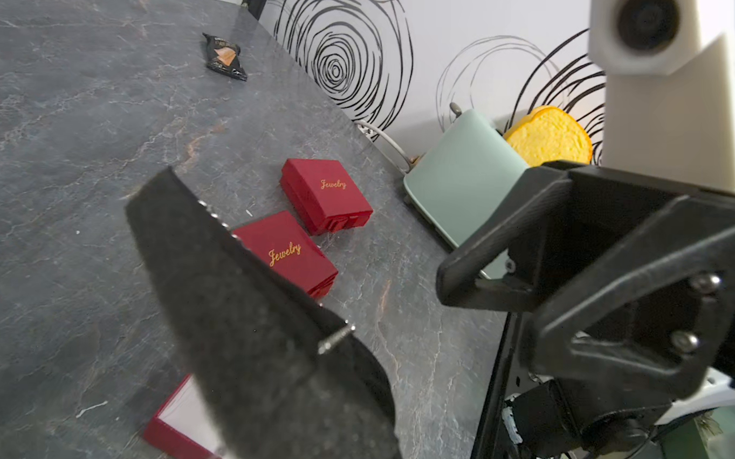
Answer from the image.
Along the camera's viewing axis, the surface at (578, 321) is 106 millimeters out.
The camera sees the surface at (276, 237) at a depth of 349 millimeters.
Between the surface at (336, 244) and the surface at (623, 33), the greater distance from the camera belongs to the surface at (336, 244).
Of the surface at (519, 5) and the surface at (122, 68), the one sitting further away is the surface at (519, 5).
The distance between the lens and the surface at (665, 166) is 137 millimeters.
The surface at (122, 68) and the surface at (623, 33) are 462 millimeters apart.
